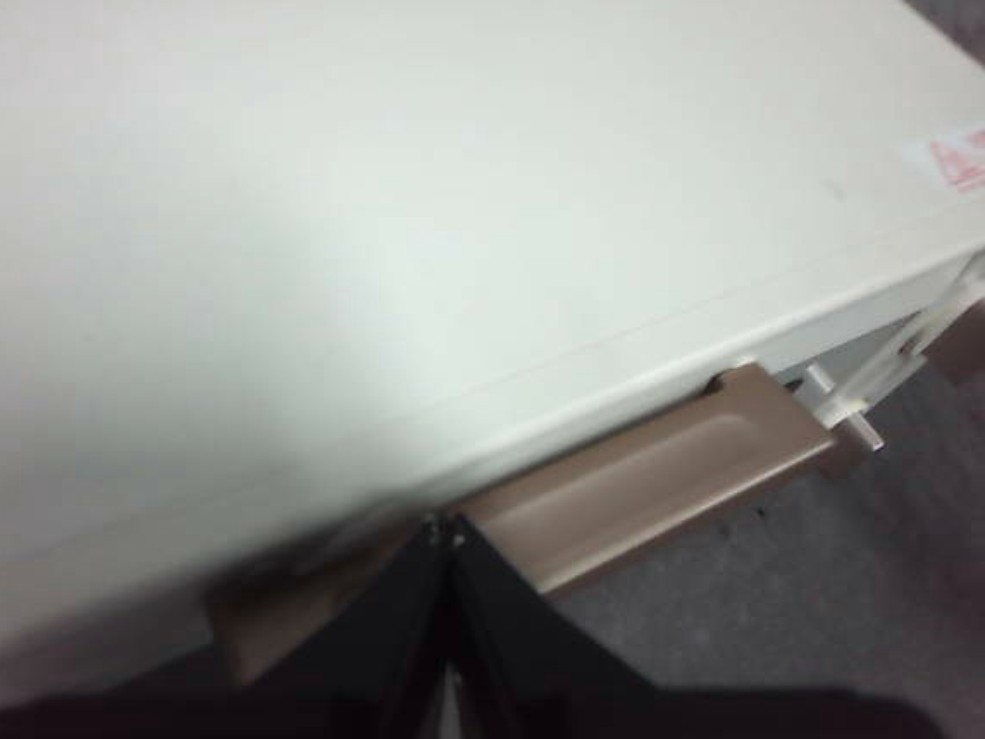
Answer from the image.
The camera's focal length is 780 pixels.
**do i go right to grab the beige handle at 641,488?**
Yes.

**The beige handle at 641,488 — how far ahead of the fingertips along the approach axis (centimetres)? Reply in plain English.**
The along-axis distance from the fingertips to the beige handle at 641,488 works out to 4.0cm.

